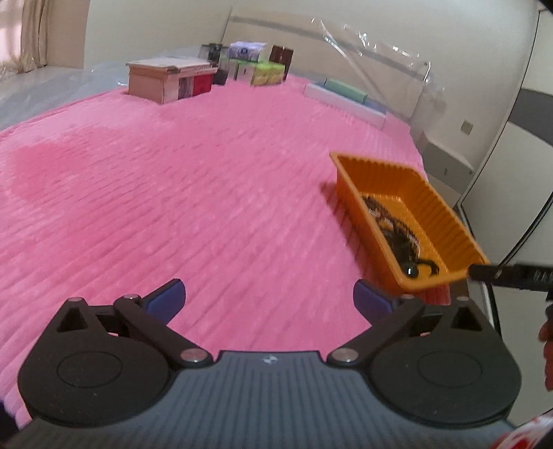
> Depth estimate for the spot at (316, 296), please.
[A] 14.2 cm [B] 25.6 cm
B
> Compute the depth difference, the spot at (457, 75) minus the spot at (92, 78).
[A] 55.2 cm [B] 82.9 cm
A
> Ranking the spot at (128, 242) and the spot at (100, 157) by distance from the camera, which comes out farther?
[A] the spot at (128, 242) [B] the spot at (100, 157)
B
